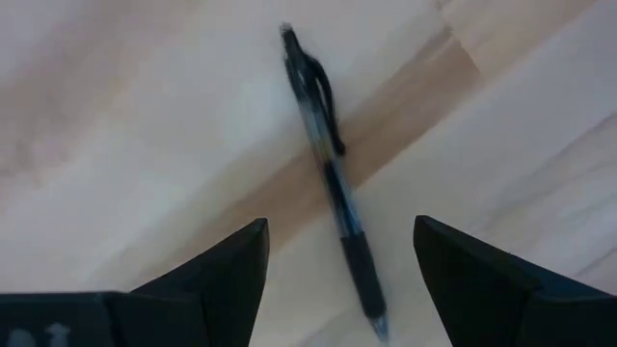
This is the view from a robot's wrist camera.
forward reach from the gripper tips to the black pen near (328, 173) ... 31 mm
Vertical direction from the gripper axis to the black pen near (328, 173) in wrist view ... up
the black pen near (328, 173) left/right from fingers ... 3 mm left
